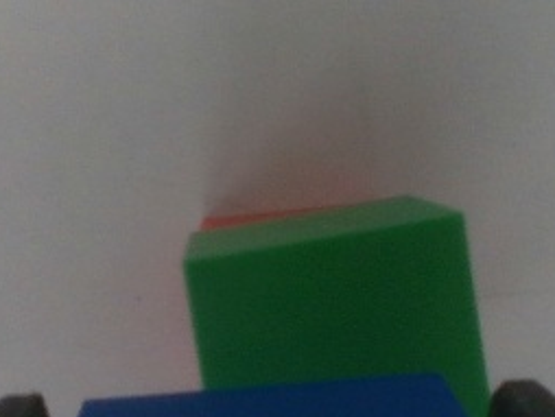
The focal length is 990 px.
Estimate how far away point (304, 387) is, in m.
0.17
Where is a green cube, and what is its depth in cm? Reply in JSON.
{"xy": [331, 291], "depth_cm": 17.6}
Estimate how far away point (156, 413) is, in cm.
17.7
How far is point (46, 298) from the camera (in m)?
0.25
